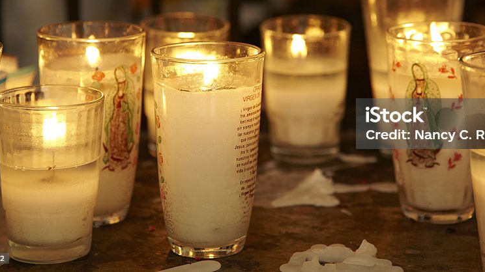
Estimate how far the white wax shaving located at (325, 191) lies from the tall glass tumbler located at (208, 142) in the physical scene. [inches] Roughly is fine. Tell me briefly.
Best guess: 6in.
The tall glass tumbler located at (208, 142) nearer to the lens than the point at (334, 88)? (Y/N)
Y
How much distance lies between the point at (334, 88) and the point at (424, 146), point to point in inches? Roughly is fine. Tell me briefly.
That's roughly 6in.
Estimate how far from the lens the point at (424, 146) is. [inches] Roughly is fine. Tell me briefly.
Depth: 36in.
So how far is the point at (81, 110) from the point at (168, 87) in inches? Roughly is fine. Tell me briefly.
My estimate is 2in.
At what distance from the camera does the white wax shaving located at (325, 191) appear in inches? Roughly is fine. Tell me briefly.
I'd say 38in.
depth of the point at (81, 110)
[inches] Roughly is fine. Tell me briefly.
33in, roughly.
